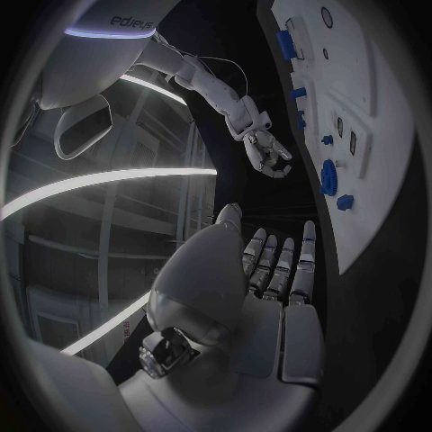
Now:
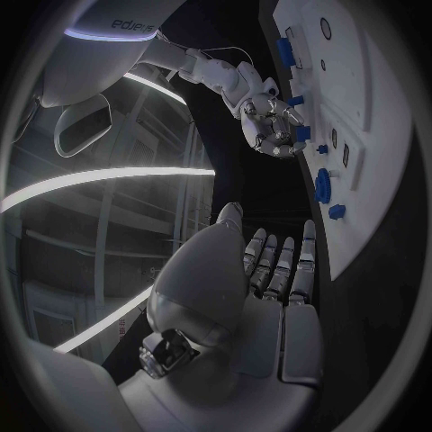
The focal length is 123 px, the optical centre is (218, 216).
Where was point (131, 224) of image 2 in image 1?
[134, 226]
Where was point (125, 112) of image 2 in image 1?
[125, 114]
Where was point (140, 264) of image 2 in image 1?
[144, 265]
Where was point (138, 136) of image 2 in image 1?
[138, 138]
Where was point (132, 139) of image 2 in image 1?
[133, 142]
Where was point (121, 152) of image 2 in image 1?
[122, 155]
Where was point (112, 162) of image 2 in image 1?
[114, 165]
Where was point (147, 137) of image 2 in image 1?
[147, 138]
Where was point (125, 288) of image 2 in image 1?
[129, 290]
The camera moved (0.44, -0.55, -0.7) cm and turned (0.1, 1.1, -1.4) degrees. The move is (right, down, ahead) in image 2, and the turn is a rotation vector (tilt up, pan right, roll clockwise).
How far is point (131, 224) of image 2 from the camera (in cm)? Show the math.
Same point in image 1: (134, 226)
Lens distortion: too large to triangulate
Depth ≈ 167.5 cm
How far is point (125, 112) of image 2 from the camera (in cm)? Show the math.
Same point in image 1: (125, 114)
Lens distortion: too large to triangulate
Depth ≈ 183.3 cm
